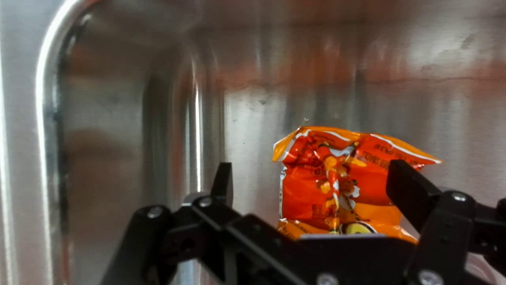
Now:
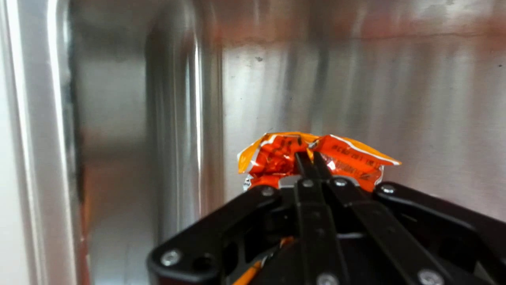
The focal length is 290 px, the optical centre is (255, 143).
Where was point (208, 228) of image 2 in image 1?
on the gripper
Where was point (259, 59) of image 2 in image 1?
[262, 102]
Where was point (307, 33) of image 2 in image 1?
[313, 76]
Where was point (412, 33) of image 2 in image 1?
[424, 77]
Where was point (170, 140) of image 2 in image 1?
[168, 190]
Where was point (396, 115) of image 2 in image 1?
hidden
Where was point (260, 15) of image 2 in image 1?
[263, 58]
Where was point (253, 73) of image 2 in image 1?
[256, 116]
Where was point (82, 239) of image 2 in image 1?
out of view
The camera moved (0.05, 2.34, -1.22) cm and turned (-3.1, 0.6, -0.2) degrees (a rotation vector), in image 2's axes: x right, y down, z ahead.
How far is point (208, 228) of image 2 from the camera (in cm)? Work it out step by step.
Same point in image 1: it moves with the camera, so can't triangulate
Depth ~ 9.9 cm
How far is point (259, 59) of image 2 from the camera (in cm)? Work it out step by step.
Same point in image 1: (262, 102)
Lens distortion: small
With the camera's turn undone = (262, 102) rotated by (3.1, -0.6, 0.2) degrees = (259, 86)
Disparity in y = 86 - 59 = 27 px
Pixels from centre = 86 - 143 = -57 px
Depth = (focal length * move down - pixels from centre * move ahead) / disparity = (290 * 2.34 - (-57) * (-1.22)) / 27 = (678.6 - 69.54) / 27 = 609.06 / 27 = 22.6 cm
